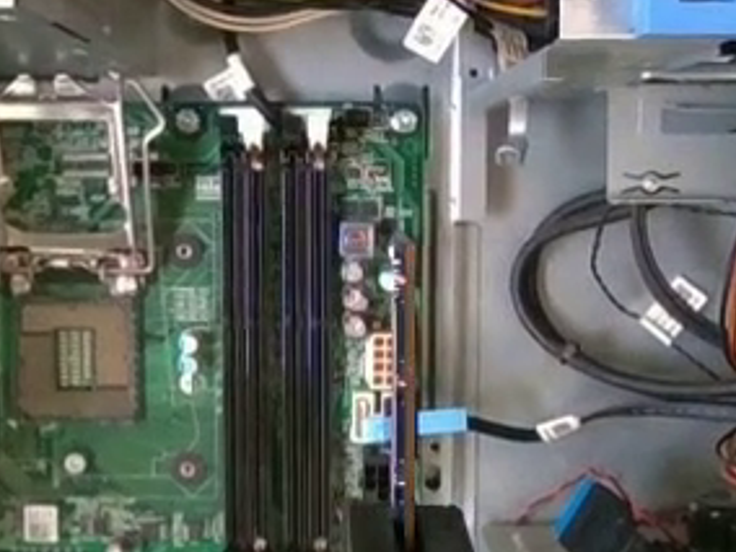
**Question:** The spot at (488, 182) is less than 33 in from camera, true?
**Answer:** Yes.

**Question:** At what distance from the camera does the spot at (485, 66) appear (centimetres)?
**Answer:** 34.6 cm, roughly.

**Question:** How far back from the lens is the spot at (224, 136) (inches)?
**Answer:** The depth is 12.8 in.

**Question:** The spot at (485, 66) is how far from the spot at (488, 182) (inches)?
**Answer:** Estimated: 1.6 in.

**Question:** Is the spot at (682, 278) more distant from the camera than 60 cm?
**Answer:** No.

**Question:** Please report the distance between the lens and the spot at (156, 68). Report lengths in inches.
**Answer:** It's 13.7 in away.

